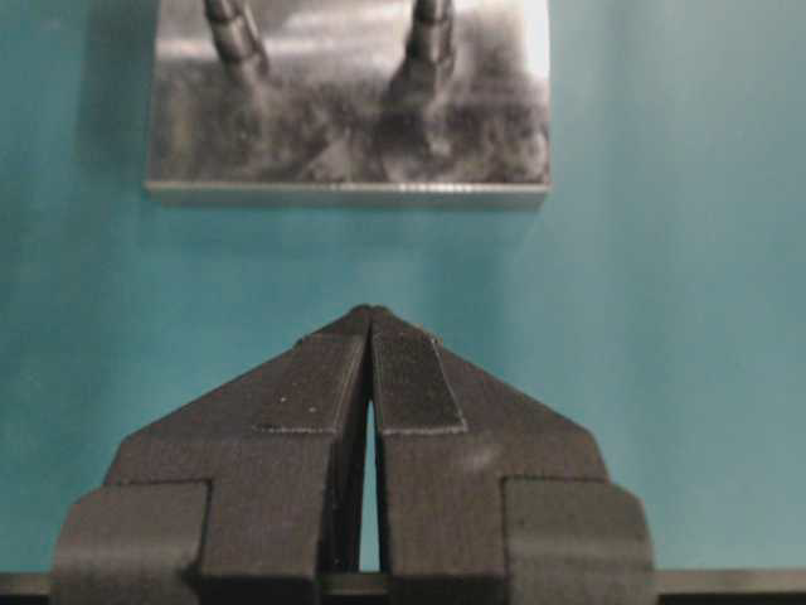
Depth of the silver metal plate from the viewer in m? 0.303 m.
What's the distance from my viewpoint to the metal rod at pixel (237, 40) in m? 0.283 m.
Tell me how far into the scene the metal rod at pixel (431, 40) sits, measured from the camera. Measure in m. 0.275 m.
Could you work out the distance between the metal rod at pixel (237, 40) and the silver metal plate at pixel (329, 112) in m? 0.042 m.
